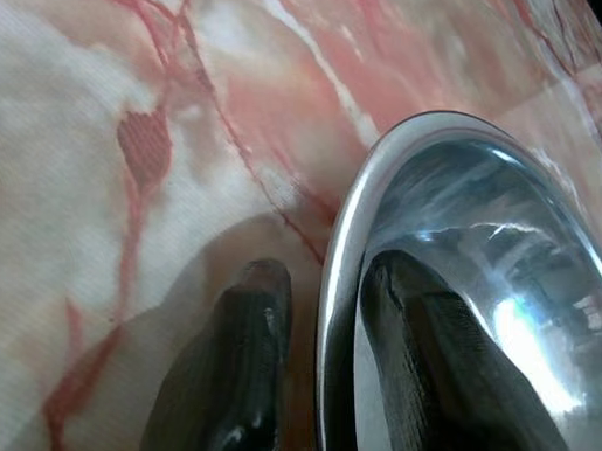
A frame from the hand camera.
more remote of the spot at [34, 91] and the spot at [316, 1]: spot at [316, 1]
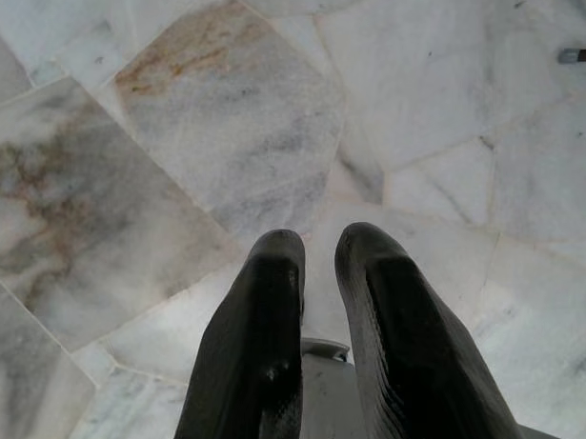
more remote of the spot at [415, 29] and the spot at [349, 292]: spot at [415, 29]
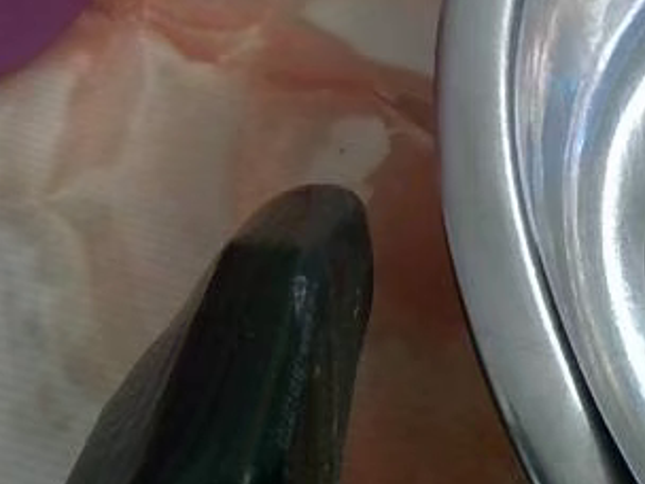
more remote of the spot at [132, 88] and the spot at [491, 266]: spot at [132, 88]
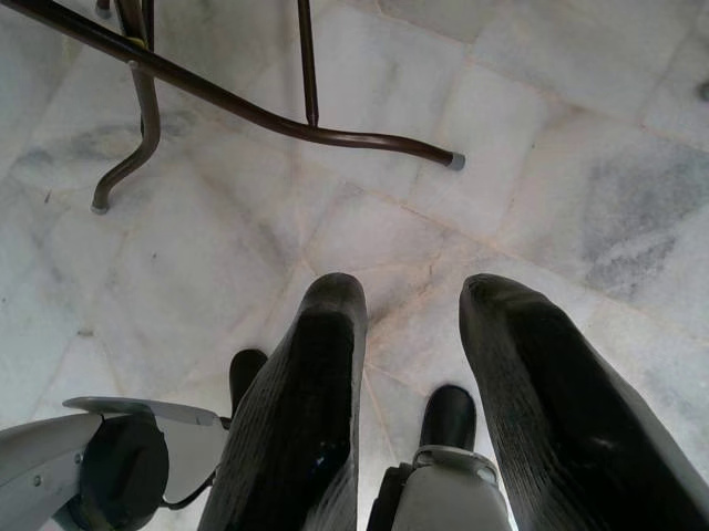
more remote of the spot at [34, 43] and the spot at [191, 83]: spot at [34, 43]
